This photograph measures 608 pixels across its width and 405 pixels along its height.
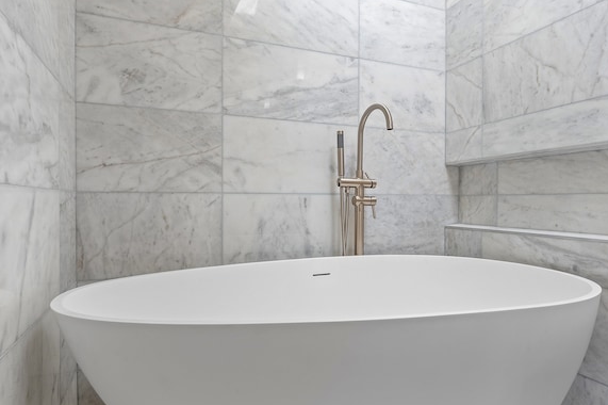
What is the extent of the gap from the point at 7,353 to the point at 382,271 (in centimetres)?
123

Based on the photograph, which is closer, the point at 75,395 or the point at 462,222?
the point at 75,395

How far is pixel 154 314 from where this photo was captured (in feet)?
3.91

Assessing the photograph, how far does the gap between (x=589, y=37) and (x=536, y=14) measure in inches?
11.0

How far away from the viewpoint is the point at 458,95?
1.98 m

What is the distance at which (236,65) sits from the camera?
1616mm

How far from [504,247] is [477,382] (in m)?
0.99

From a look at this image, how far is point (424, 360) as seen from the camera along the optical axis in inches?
29.7

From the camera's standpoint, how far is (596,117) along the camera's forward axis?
137cm

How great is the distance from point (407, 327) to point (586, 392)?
104 cm

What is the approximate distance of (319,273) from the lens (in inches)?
59.6

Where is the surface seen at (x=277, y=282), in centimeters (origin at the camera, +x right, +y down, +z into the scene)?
(-10, 29, 145)

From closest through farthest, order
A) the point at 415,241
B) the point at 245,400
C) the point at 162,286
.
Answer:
the point at 245,400 < the point at 162,286 < the point at 415,241

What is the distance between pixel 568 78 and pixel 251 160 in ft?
4.02

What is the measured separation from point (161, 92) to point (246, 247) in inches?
27.1

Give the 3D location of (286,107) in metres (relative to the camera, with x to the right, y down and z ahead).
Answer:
(-0.07, -0.41, 1.71)

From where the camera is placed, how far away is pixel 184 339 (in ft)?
2.22

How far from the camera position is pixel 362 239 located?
5.62 feet

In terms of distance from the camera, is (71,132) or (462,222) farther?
(462,222)

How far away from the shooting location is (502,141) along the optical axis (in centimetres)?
173

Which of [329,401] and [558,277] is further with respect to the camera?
[558,277]

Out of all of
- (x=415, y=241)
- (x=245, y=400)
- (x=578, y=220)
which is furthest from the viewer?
(x=415, y=241)

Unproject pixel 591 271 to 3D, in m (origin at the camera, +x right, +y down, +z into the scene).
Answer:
(0.94, 0.22, 1.32)
